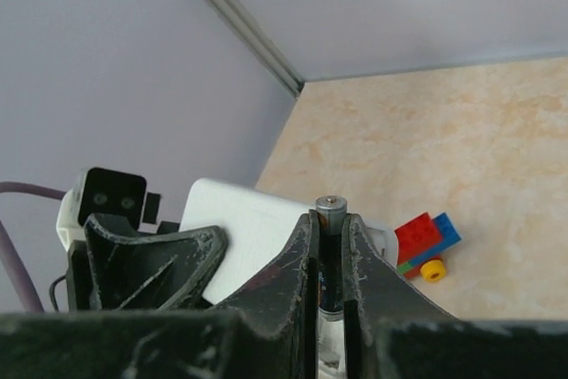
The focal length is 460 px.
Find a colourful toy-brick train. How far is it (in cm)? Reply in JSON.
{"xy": [429, 235], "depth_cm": 49.7}
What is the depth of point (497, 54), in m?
0.682
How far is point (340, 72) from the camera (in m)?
0.864
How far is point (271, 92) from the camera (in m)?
0.900
